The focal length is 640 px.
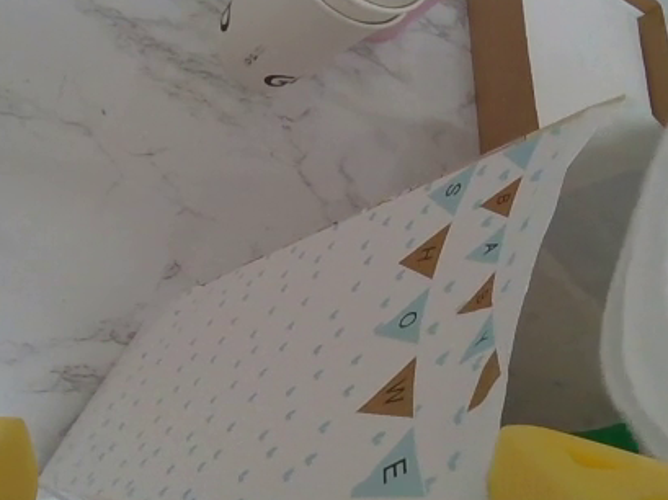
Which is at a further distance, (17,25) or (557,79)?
(557,79)

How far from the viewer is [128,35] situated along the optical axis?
379mm

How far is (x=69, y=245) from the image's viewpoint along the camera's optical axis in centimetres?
33.0

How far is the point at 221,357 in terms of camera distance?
21.2 cm

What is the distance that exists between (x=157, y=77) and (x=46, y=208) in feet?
0.365

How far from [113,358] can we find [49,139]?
4.95 inches

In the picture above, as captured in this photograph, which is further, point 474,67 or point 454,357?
point 474,67

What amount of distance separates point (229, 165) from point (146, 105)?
0.063 meters

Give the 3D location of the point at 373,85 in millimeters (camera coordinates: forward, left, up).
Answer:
(491, -28, 124)

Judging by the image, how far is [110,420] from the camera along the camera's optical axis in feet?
0.857

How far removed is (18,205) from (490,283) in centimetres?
27.7

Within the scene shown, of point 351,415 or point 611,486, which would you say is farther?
point 351,415

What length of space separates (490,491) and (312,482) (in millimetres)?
39

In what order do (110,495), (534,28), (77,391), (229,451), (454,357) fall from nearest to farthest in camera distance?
1. (454,357)
2. (229,451)
3. (110,495)
4. (77,391)
5. (534,28)

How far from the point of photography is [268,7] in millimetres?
352

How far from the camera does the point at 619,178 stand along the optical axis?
150 millimetres

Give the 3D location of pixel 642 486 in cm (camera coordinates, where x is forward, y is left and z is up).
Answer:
(7.6, -3.5, -2.7)

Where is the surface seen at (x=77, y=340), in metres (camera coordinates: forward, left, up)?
(0.321, 0.135, -0.048)

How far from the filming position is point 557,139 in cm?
14.7

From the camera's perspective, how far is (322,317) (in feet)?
0.570

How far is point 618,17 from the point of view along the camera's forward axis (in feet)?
2.074

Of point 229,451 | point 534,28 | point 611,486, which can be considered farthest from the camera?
point 534,28

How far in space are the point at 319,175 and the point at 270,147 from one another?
0.040 meters
